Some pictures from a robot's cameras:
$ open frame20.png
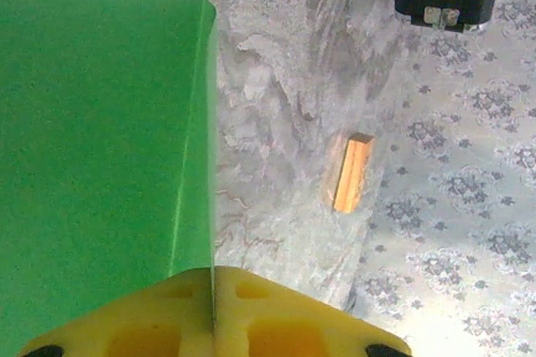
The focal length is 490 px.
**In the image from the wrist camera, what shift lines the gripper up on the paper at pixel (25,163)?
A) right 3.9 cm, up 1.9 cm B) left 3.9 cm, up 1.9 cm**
B) left 3.9 cm, up 1.9 cm

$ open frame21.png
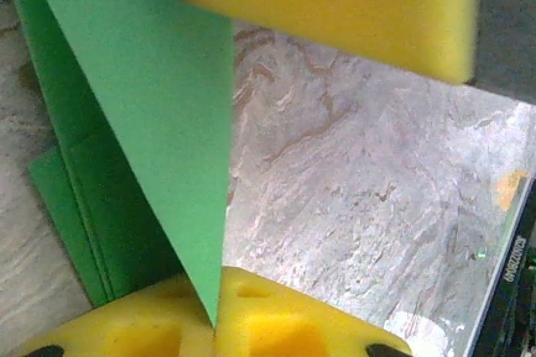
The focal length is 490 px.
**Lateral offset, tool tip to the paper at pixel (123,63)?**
left 1.3 cm

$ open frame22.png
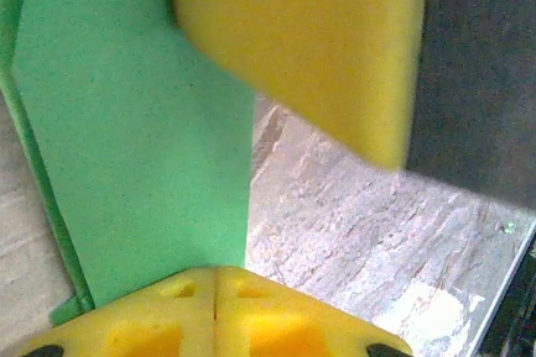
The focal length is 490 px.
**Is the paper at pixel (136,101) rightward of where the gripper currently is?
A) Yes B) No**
B) No

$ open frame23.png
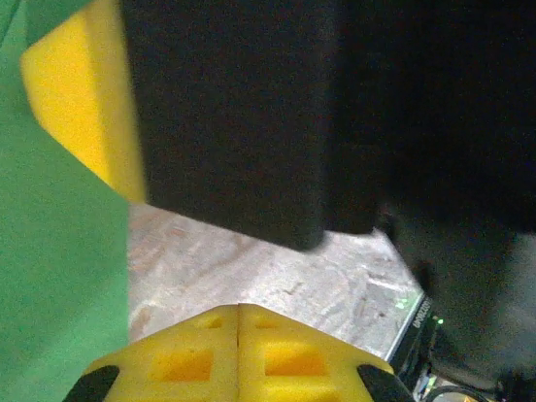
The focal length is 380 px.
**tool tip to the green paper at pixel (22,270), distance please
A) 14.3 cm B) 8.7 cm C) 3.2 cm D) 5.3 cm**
D) 5.3 cm

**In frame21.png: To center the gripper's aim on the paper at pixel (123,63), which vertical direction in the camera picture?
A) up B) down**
A) up

